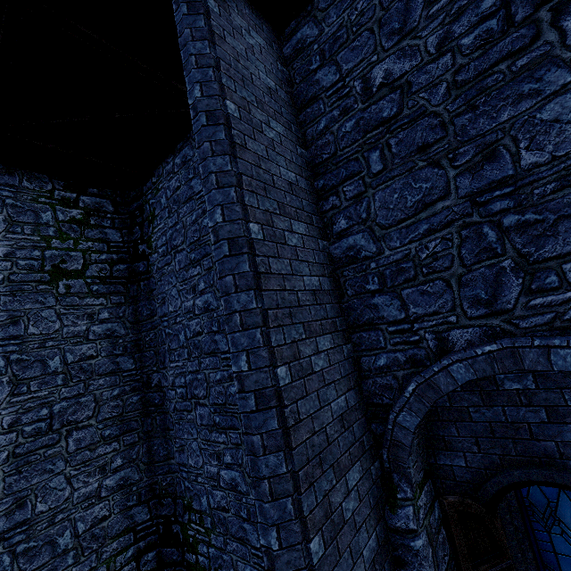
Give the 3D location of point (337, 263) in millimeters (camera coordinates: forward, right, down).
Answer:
(4117, 753, -315)

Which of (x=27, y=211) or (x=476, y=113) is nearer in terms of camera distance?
(x=476, y=113)

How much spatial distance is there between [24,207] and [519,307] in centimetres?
941

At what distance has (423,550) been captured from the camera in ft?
10.7

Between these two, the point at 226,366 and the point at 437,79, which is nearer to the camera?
the point at 437,79

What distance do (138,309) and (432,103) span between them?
25.4 ft

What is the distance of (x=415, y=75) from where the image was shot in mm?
3477

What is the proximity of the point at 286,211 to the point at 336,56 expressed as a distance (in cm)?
257

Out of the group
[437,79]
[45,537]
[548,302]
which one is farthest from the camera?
[45,537]

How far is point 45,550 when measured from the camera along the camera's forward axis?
548 centimetres

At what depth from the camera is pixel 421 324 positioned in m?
3.40

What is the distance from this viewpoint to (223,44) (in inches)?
137

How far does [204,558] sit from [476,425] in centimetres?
626

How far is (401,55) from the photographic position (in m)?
3.59

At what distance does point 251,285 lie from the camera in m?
2.83

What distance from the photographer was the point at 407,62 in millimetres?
3537

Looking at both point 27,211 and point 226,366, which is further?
point 27,211

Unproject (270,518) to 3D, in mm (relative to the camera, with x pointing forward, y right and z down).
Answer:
(2467, -127, 2016)

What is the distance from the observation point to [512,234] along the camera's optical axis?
2877mm

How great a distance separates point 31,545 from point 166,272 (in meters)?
5.80

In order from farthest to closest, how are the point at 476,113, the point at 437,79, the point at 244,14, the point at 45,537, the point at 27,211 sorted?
the point at 27,211 → the point at 45,537 → the point at 244,14 → the point at 437,79 → the point at 476,113

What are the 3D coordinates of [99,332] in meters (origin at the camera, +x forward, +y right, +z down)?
(7.12, -4.64, 1.17)

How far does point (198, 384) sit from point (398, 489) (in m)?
4.33
